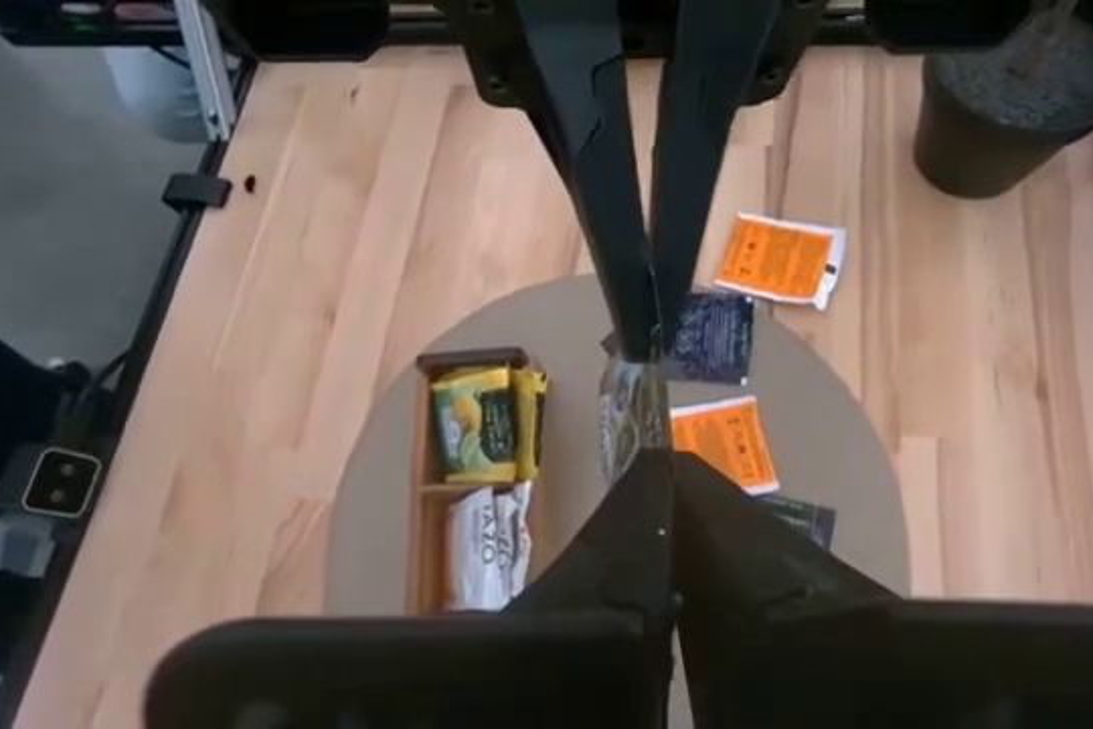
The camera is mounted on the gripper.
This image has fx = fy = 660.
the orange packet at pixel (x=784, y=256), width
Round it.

It measures about 3 inches.

